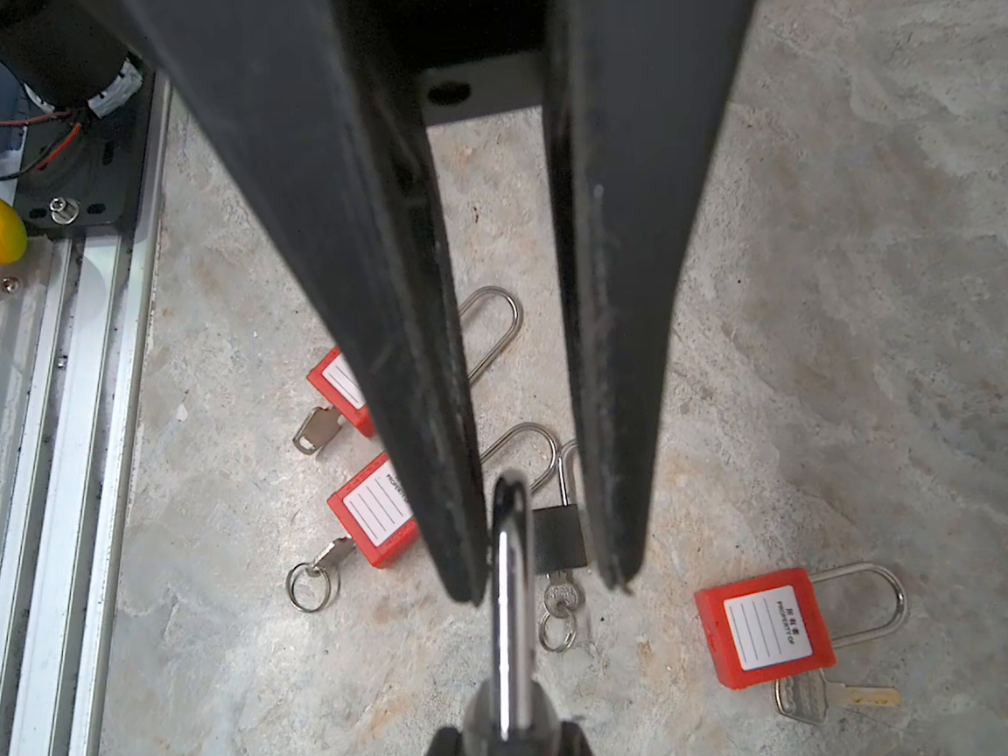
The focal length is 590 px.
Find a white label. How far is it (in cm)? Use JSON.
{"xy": [764, 616], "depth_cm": 25.3}
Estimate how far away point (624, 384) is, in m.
0.064
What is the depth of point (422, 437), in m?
0.066
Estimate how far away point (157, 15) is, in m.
0.051
